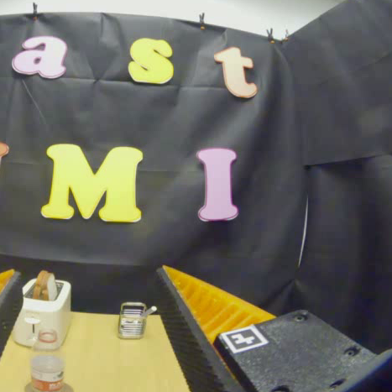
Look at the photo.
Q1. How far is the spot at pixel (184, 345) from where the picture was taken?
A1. Around 11cm

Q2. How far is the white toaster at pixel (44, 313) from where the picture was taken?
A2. Around 51cm

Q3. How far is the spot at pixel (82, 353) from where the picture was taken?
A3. Around 54cm

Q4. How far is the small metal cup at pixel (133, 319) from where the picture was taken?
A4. Around 72cm

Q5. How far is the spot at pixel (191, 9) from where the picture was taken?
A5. Around 122cm

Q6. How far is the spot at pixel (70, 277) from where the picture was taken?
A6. Around 84cm

